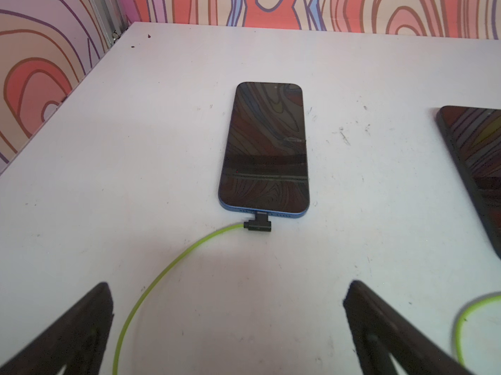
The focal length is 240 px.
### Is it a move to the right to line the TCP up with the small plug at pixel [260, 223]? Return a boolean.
true

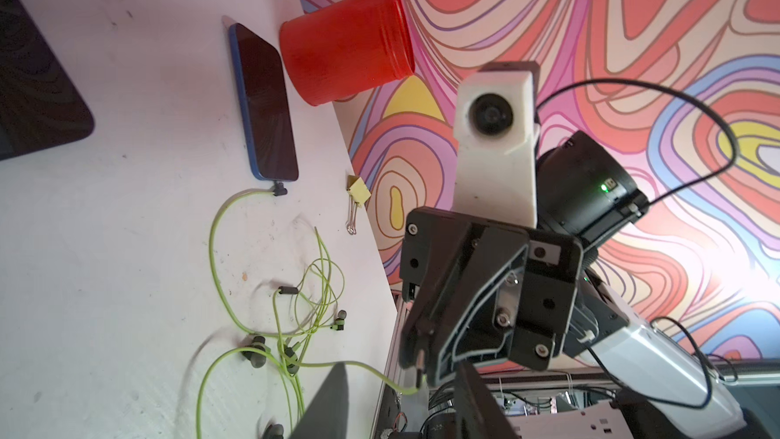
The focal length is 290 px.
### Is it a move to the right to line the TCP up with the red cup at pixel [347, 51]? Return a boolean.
false

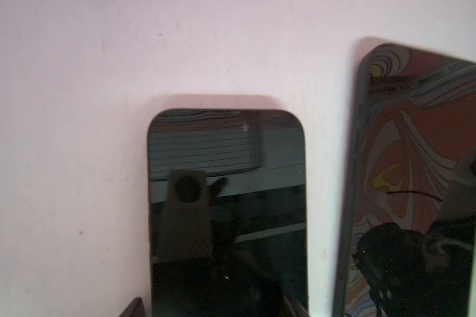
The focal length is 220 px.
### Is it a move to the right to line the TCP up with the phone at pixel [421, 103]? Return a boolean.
true

